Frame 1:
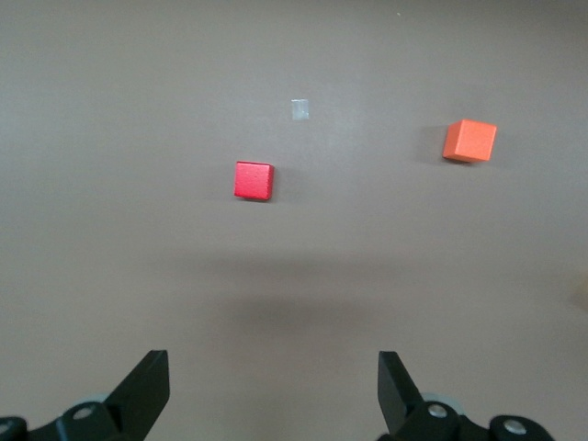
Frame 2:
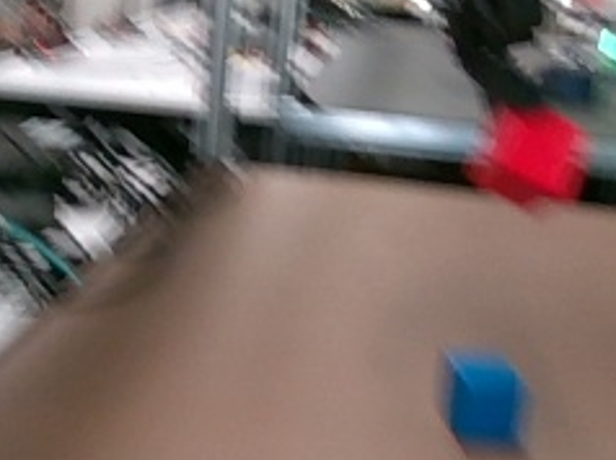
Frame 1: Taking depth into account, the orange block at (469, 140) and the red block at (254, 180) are 300mm apart.
